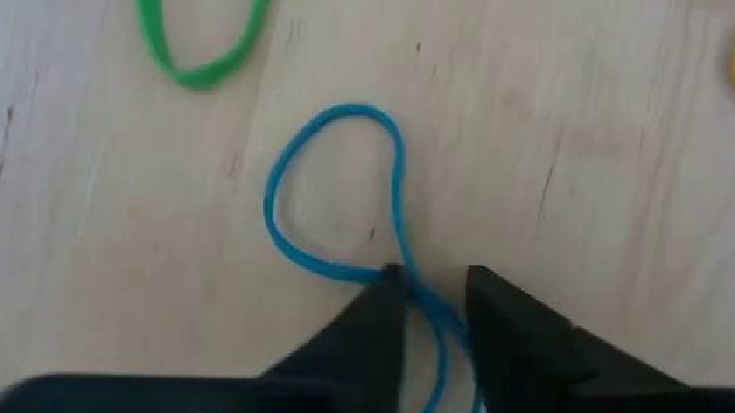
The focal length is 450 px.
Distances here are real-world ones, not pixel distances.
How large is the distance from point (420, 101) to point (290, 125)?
0.087 ft

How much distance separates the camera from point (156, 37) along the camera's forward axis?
0.312ft

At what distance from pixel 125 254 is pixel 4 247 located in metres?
0.03

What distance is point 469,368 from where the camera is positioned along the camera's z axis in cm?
8.9

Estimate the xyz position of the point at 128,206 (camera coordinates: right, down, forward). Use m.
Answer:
(-0.051, 0.000, 0.097)

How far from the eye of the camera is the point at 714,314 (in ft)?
0.26

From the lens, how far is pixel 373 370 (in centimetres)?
6.0

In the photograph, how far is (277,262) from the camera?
0.09 metres

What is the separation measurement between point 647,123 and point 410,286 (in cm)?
5.4

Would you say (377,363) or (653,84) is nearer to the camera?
(377,363)

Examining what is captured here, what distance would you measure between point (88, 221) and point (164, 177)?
20 mm

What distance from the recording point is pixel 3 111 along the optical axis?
0.10 meters

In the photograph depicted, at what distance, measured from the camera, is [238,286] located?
94 mm

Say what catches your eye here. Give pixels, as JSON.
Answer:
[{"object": "twisted blue band", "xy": [335, 196]}, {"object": "green band", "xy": [202, 14]}]

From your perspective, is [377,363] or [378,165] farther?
[378,165]

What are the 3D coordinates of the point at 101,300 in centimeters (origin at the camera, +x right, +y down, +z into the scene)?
(-5.7, 2.0, 9.8)

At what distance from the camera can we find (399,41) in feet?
0.29

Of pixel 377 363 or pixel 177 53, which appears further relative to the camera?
pixel 177 53
